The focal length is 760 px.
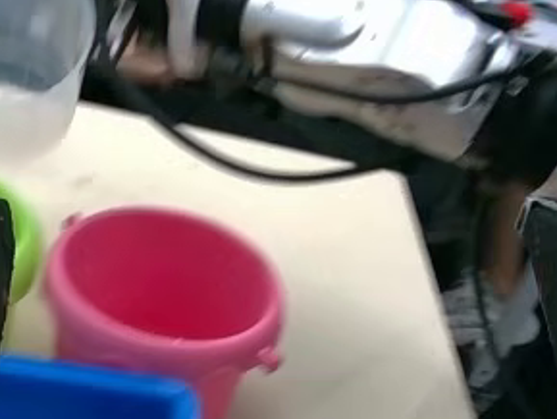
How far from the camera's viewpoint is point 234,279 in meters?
0.381

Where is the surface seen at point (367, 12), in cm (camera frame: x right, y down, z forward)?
(4.2, -9.4, 37.7)

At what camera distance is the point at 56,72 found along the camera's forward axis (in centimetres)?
38.0

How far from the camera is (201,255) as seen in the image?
1.268 feet

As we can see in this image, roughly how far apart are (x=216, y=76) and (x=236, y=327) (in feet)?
0.425

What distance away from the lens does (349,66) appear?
371mm

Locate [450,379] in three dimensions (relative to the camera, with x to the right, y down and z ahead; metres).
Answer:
(0.108, 0.108, 0.489)

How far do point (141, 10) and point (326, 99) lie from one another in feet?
0.333

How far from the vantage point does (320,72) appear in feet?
1.240

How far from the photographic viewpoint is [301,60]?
1.238 feet

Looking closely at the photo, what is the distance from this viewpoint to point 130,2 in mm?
373

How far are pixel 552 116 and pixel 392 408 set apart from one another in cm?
19.0

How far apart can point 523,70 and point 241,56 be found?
0.135 m

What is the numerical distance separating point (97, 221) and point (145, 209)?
2.6 centimetres

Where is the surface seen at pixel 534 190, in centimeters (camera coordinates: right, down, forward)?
(12.8, -0.9, 39.5)

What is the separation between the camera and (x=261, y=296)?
14.51 inches

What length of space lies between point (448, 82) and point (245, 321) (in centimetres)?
15.0

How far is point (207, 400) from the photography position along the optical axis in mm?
343
